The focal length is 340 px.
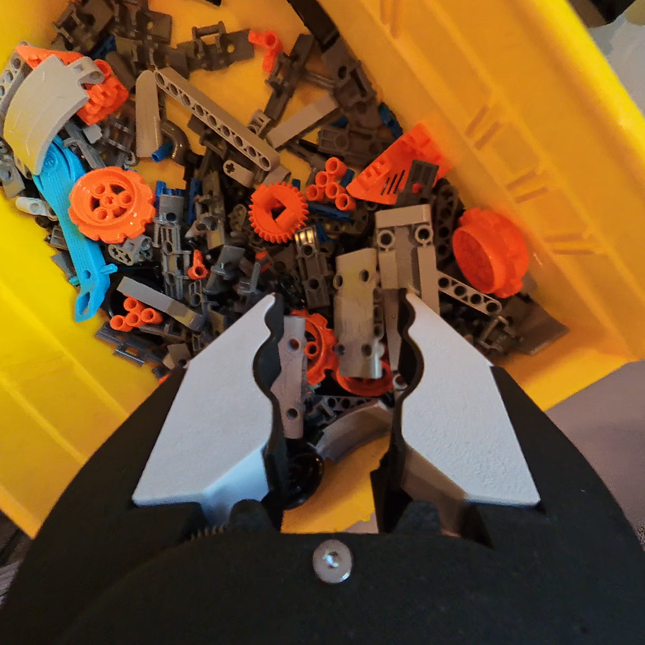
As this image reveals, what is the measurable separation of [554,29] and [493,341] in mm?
111

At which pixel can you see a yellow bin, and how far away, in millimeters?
[463, 75], 97 millimeters

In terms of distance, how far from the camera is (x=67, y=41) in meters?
0.176

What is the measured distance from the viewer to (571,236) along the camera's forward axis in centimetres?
10.3

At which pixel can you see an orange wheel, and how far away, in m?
(111, 203), 0.180 m

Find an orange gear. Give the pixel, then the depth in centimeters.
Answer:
(277, 212), 17.3 centimeters

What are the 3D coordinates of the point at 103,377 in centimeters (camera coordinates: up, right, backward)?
(-2.8, -10.8, -17.6)

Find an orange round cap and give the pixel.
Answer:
(489,251)

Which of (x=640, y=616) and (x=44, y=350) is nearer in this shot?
(x=640, y=616)

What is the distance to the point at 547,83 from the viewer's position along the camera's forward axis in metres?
0.074

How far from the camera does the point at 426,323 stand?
0.109 meters

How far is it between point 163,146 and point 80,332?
0.104m

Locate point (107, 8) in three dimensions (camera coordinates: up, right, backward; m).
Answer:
(0.149, -0.101, -0.169)

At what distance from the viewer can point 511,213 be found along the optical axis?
0.406 feet

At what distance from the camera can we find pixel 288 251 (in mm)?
172

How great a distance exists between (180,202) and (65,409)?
11.0 centimetres

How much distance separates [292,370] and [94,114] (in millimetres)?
160

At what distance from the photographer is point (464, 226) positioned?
137 millimetres

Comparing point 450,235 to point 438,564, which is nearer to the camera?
point 438,564

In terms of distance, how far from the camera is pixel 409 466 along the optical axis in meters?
0.069
